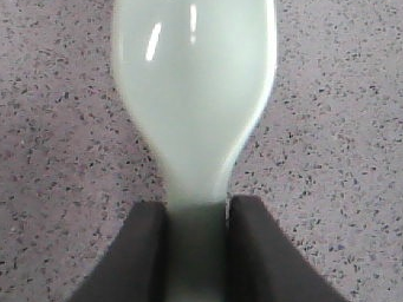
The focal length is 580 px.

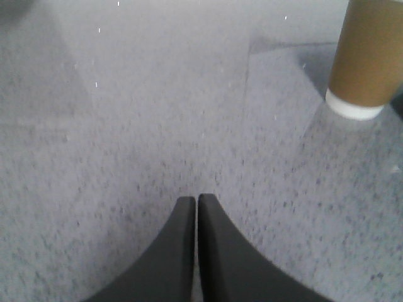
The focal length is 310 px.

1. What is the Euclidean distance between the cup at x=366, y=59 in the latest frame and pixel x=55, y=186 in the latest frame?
They're about 291 millimeters apart.
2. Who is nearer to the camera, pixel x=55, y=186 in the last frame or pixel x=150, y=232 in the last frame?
Pixel x=150, y=232 in the last frame, I think.
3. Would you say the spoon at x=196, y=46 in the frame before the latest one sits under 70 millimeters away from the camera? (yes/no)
no
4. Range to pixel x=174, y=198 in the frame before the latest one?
About 120 millimeters.
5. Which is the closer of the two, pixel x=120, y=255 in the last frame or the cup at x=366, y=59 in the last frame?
Should be pixel x=120, y=255 in the last frame.
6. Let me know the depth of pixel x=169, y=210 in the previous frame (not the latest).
That's 119 millimeters.
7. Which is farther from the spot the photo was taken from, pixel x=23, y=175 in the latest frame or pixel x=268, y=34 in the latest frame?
Pixel x=268, y=34 in the latest frame is the farther one.
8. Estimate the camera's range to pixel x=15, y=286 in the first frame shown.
About 247 millimeters from the camera.
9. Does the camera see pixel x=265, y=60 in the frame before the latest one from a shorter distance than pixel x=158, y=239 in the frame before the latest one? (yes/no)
no
